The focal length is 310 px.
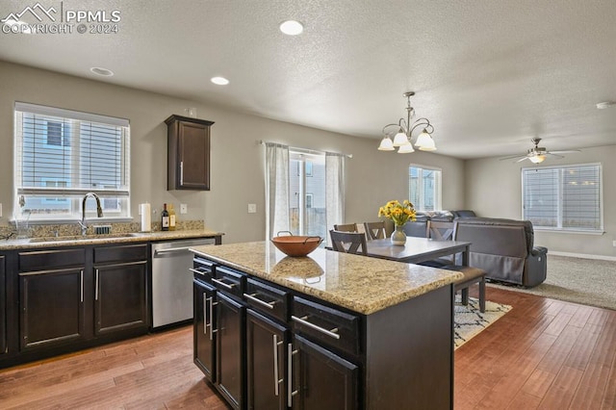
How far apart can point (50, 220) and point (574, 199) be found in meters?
9.67

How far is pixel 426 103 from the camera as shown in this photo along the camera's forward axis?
13.0ft

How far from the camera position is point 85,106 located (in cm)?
319

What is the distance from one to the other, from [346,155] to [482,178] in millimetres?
5152

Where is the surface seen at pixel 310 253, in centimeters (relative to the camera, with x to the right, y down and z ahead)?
(2, 32, 209)

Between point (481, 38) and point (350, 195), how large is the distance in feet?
12.1

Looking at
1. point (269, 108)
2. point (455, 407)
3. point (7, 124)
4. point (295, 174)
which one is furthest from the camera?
point (295, 174)

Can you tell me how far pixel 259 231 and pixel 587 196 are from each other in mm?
7525

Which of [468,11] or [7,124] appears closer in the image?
[468,11]

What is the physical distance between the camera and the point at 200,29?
7.55 feet

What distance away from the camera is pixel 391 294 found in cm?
117

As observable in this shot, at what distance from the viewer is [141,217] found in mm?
3490

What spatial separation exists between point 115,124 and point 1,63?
0.97 metres

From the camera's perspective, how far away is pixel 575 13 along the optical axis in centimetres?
209

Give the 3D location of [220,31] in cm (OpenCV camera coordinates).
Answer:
(-64, -129, 233)

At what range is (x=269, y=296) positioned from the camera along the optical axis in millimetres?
1495

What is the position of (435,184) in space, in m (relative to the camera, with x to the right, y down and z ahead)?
(3.34, -0.54, 8.23)

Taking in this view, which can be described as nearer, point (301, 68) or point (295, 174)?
point (301, 68)

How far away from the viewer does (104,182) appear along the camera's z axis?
3.35 meters

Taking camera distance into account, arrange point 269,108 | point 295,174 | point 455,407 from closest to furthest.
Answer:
point 455,407
point 269,108
point 295,174

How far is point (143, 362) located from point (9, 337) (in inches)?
40.3

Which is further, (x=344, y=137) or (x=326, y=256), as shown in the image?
(x=344, y=137)

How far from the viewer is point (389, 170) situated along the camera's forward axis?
6.70 meters
